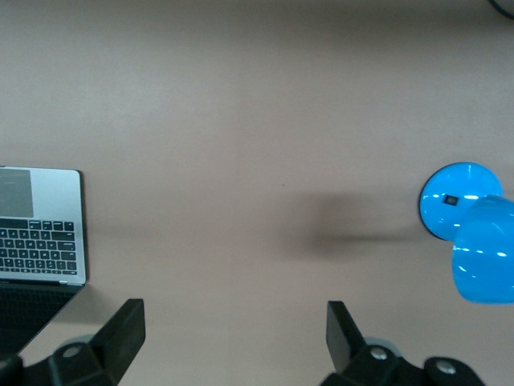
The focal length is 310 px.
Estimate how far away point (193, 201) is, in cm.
54.5
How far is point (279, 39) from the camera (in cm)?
49.7
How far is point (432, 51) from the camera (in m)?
0.500
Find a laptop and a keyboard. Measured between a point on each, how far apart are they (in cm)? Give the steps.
Laptop: at (42, 203), depth: about 53.6 cm
Keyboard: at (34, 245), depth: about 55.1 cm
Gap in the image plane: about 8.0 cm
Depth gap = 55.1 - 53.6 = 1.5 cm
Distance = sqrt(gap in the image plane^2 + depth gap^2) = sqrt(8.0^2 + 1.5^2) = 8.1 cm
